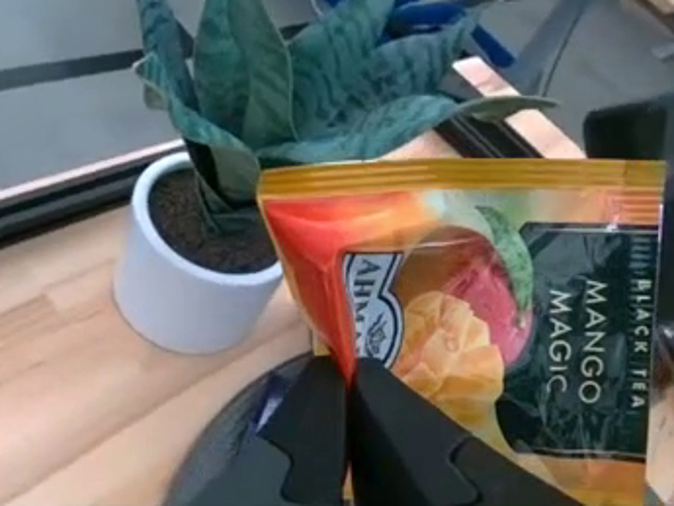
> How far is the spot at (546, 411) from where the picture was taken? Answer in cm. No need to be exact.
Roughly 12 centimeters
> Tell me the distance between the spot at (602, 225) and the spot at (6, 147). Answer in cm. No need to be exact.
Roughly 156 centimeters
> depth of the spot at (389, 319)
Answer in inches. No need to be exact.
Roughly 4 inches
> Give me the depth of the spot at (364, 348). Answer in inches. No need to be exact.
Roughly 4 inches
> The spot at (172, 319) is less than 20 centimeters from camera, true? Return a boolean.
False
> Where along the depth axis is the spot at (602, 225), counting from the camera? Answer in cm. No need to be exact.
Roughly 12 centimeters
